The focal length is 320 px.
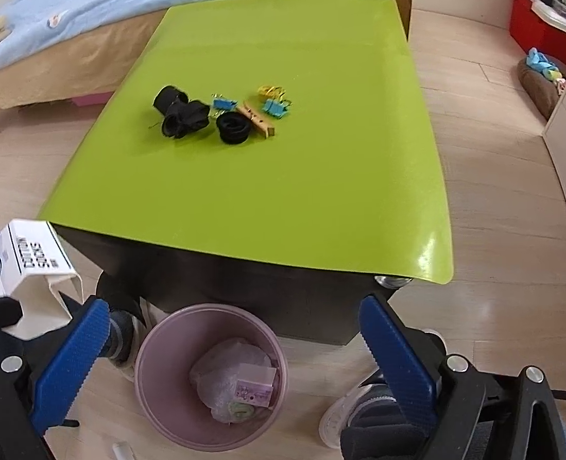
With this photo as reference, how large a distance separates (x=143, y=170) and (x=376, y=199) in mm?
242

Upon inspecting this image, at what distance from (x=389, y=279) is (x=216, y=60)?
379mm

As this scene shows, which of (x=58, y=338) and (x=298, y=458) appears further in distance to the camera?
(x=298, y=458)

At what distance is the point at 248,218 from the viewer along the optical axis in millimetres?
278

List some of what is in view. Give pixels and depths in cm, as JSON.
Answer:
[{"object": "pink trash bin", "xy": [150, 362], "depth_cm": 40.0}, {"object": "green table", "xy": [284, 197], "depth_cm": 28.7}]

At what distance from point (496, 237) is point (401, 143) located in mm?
536

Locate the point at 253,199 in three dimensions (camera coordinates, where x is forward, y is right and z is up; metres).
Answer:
(0.288, -0.027, 0.028)

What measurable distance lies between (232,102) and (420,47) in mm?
1090

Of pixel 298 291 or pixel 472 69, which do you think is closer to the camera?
pixel 298 291

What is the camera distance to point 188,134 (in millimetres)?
337

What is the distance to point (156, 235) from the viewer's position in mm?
276

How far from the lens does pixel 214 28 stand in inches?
18.50

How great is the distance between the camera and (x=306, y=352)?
57.2 centimetres

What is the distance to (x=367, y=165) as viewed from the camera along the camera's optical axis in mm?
299

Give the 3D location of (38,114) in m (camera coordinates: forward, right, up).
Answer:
(1.074, -1.114, 0.533)

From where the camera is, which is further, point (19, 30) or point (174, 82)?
point (19, 30)

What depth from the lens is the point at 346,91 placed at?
356 millimetres

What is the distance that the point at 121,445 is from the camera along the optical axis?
459 millimetres
